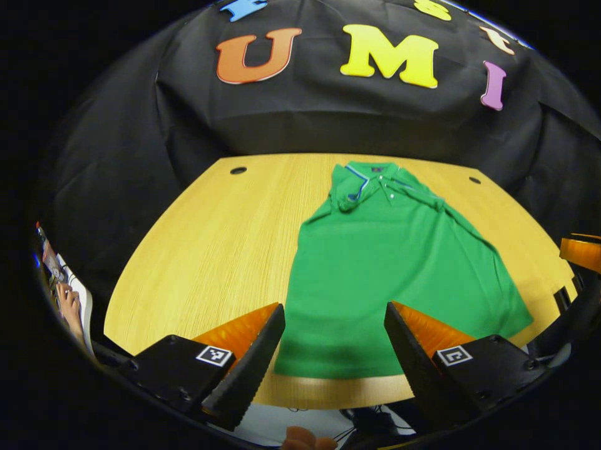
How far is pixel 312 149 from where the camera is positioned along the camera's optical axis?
66.1 cm

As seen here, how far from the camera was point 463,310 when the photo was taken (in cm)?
17.7

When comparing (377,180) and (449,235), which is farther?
(377,180)

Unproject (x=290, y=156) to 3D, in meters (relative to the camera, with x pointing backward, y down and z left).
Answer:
(-0.660, -0.269, 0.043)

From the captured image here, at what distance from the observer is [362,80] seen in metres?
0.446

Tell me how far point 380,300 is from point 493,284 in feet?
0.665

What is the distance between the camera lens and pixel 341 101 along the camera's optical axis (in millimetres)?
512

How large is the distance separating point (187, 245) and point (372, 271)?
32.4cm

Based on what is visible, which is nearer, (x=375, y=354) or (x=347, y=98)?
(x=375, y=354)

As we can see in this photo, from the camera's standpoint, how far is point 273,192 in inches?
18.11

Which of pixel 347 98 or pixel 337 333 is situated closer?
pixel 337 333

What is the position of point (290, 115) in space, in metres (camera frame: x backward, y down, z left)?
(-0.566, -0.405, 0.049)

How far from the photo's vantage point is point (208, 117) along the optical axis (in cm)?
56.5

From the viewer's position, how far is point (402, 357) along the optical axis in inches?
3.24

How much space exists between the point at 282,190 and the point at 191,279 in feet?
0.967

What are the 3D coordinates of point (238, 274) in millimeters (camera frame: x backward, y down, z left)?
(-280, 81, 94)

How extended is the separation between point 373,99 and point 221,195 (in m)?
0.555

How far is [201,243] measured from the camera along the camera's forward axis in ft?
1.103

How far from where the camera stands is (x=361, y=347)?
175 millimetres

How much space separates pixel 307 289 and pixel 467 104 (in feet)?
2.700

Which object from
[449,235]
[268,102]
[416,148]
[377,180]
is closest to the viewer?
[449,235]

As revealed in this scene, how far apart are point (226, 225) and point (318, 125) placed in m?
0.474

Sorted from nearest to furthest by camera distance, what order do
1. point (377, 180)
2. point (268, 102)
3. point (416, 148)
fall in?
point (377, 180) < point (268, 102) < point (416, 148)
